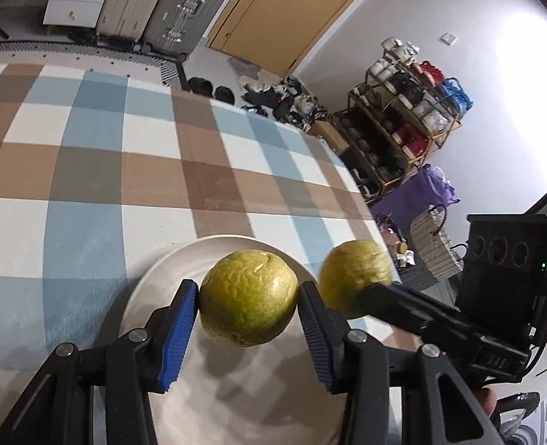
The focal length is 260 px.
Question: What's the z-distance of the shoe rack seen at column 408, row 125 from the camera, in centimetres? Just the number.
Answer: 153

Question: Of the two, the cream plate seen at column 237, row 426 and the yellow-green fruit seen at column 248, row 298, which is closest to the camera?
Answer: yellow-green fruit

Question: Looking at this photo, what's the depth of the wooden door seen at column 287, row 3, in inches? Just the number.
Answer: 72

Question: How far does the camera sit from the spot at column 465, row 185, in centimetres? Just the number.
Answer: 148

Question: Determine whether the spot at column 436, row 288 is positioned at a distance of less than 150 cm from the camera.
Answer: No

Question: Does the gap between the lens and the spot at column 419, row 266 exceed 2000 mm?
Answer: No

